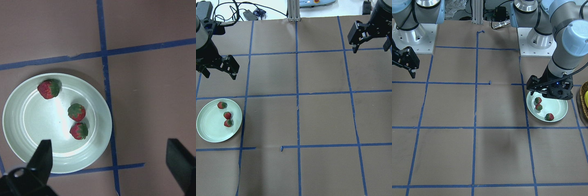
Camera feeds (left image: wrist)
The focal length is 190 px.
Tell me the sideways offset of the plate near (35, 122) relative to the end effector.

13cm left

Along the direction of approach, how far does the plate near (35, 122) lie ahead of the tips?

about 19cm

